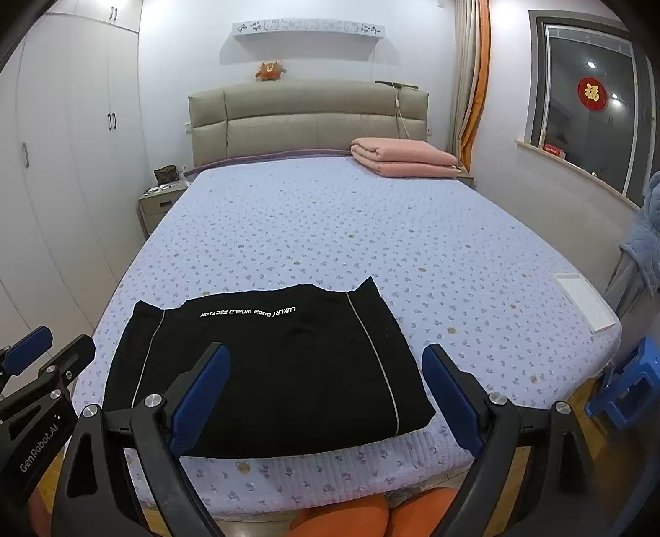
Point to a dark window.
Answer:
(589, 109)

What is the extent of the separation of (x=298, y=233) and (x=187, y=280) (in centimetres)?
34.4

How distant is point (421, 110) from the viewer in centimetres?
160.2

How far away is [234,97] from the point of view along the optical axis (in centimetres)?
135.1

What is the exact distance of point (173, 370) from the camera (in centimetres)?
32.4

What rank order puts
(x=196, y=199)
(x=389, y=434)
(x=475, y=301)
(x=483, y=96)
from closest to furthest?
1. (x=389, y=434)
2. (x=475, y=301)
3. (x=196, y=199)
4. (x=483, y=96)

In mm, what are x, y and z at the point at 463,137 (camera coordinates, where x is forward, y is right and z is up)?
(1777, 1129, 1113)

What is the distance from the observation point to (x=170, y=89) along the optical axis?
131.2 centimetres

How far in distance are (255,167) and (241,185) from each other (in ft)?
1.179

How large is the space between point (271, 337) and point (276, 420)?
14.6 cm

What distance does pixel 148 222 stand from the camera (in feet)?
4.895

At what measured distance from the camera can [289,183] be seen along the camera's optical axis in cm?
114.5

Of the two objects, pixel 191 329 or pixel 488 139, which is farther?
pixel 488 139

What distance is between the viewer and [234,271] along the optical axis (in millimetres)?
586

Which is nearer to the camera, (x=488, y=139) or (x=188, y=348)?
(x=188, y=348)

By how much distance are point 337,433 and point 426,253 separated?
550mm

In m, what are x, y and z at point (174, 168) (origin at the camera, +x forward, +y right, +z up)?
(1.580, -1.163, 0.763)

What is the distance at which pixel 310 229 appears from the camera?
0.772m
